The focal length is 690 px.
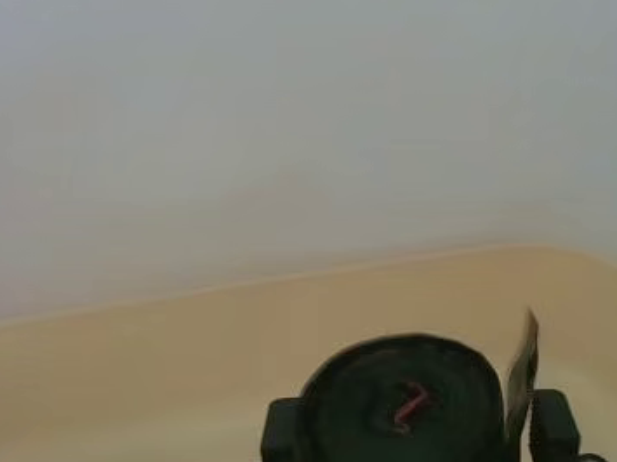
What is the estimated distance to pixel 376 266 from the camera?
1.108 ft

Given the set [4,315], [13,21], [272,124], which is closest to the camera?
[13,21]

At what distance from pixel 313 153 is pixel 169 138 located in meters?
0.067

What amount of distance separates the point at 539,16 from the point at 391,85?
0.073m

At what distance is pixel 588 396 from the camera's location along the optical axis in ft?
1.100

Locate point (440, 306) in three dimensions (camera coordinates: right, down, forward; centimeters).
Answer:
(6.9, 4.0, 35.2)

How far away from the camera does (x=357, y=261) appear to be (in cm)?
37.0

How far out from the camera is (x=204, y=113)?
31.9cm

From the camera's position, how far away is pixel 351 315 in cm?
34.6

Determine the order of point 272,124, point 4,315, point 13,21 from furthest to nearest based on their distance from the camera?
point 4,315 → point 272,124 → point 13,21

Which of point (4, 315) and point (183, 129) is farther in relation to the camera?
point (4, 315)

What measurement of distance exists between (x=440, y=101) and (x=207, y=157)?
0.370 feet

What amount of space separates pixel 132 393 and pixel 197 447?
0.137 ft

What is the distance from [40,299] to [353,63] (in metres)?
0.201

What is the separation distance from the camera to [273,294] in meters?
0.336

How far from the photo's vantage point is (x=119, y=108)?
315 millimetres

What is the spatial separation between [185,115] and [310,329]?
0.119m

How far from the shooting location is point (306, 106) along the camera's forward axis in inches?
12.67

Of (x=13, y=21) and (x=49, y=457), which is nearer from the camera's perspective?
(x=13, y=21)

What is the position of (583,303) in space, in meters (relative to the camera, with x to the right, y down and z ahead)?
(0.141, 0.037, 0.335)

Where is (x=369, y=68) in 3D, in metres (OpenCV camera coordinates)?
(0.028, -0.074, 0.313)

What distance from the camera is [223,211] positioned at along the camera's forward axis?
0.348 meters

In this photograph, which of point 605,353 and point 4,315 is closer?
point 605,353
